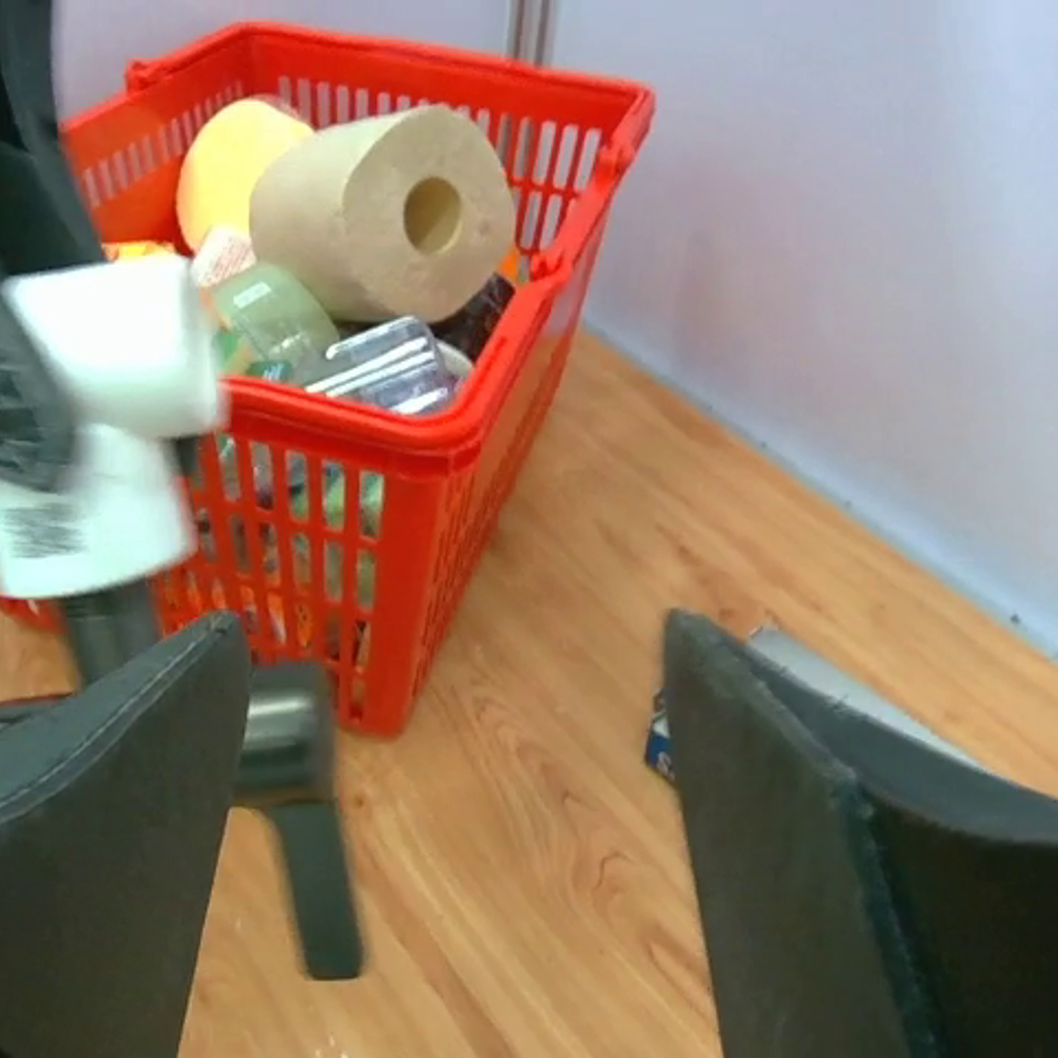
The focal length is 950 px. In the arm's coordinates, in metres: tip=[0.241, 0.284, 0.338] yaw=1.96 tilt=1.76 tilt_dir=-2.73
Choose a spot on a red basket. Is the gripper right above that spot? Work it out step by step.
Red basket: at (278, 563)
Going straight down, the gripper lands: below the image
Gap right in the image ≈ -0.060 m
Gap up in the image ≈ 0.219 m
Image right, in the arm's axes = (cos(yaw), sin(yaw)) = (cos(1.96), sin(1.96)) = (-0.379, 0.925)
Image up, in the arm's axes = (-sin(yaw), cos(yaw)) = (-0.925, -0.379)
Move = gap right × image right + gap up × image up = -0.060 × (-0.379, 0.925) + 0.219 × (-0.925, -0.379) = (-0.180, -0.139) m
New position = tip + move = (0.241, 0.284) + (-0.180, -0.139) = (0.061, 0.145) m
Length of the move = √((-0.180)² + (-0.139)²) = 0.227 m
Lined up (within 0.02 m)? 0.227 ≥ 0.02, so no
